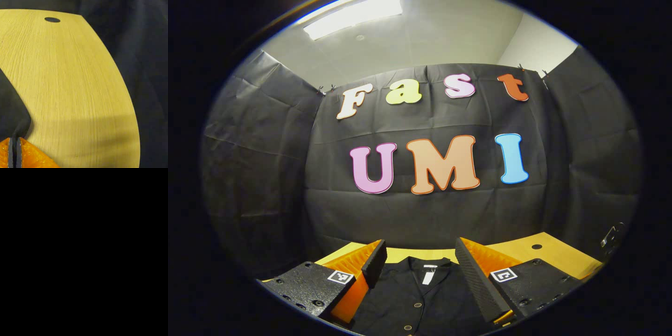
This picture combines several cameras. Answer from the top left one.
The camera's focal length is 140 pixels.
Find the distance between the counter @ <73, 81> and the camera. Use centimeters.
Approximately 27.3 centimeters
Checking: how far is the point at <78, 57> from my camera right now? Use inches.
Approximately 13.2 inches
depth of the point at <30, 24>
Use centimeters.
Approximately 41.0 centimeters
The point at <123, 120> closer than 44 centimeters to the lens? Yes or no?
Yes
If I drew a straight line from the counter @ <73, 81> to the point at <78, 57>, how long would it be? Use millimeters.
Approximately 90 millimeters
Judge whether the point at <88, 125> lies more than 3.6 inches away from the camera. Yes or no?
Yes
